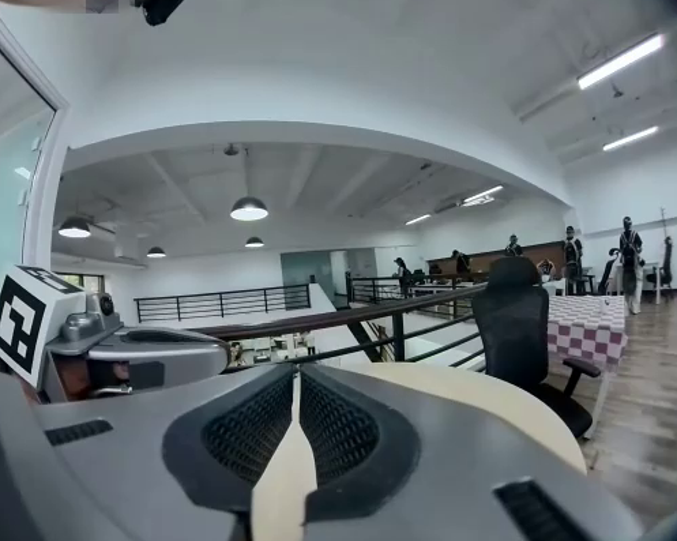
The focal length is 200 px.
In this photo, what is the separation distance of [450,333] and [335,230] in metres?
4.743

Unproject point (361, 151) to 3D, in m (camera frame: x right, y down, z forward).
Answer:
(0.522, -2.353, 3.833)

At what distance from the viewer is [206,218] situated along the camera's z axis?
17.808 feet

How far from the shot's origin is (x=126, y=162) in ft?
6.960

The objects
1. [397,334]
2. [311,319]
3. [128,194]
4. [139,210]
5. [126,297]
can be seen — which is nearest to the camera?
[311,319]

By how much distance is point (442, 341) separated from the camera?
11.691ft

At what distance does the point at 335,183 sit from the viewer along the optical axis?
16.754ft

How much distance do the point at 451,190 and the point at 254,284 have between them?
680.6cm

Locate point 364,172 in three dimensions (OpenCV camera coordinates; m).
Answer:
(0.635, -2.219, 4.485)

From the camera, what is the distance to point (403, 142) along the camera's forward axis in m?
1.466

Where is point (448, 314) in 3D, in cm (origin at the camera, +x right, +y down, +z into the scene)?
(225.6, 87.2, 403.5)

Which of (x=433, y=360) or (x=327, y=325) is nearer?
(x=327, y=325)

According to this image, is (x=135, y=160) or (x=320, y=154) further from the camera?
(x=320, y=154)

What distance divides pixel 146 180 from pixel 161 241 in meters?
2.959

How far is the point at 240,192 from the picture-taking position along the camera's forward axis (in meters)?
4.550

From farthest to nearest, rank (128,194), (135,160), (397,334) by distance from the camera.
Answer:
(128,194)
(135,160)
(397,334)

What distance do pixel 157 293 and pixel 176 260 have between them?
51.68 inches

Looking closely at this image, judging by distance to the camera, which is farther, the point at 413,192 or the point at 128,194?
the point at 413,192

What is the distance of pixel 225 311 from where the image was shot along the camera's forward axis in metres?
6.036

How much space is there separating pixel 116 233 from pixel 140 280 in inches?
135.43

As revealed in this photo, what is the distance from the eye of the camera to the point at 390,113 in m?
1.370

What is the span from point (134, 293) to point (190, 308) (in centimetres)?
207.8

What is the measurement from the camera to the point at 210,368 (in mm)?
124
